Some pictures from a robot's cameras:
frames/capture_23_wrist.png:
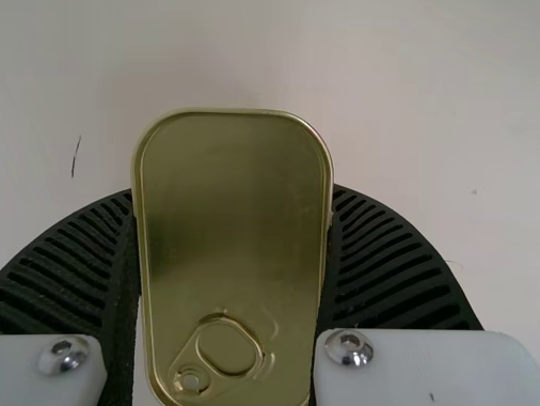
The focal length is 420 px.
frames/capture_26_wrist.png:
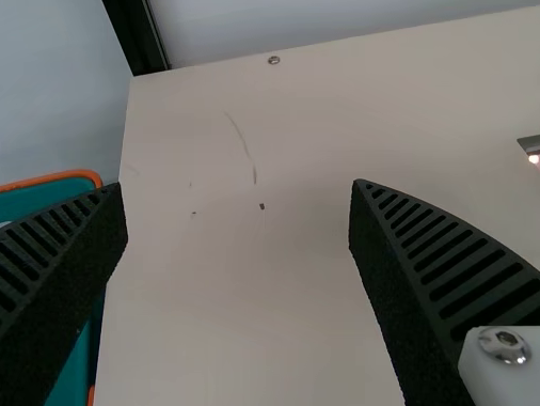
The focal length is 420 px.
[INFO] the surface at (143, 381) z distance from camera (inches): 10.9
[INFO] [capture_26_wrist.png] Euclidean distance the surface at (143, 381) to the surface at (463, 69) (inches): 16.5
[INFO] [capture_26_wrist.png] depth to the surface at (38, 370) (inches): 3.4
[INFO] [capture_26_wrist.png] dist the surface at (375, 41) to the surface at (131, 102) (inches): 11.4
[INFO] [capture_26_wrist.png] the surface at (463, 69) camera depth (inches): 17.2
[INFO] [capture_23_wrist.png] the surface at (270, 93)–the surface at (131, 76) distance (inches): 2.8
